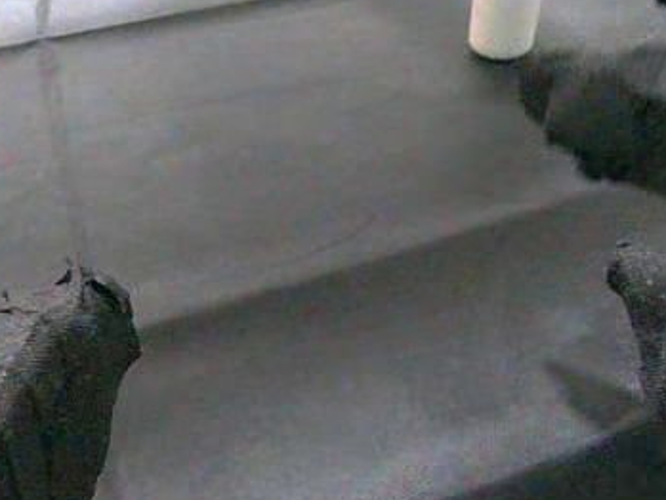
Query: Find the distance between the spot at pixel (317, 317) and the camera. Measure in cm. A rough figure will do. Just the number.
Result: 24
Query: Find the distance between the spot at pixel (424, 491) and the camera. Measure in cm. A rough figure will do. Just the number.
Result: 19
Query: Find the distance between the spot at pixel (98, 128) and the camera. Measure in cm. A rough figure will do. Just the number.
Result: 34
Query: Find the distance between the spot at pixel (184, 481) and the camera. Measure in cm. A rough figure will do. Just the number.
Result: 20
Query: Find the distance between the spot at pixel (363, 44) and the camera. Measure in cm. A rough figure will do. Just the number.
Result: 39
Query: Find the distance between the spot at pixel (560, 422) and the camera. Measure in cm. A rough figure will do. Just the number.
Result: 21
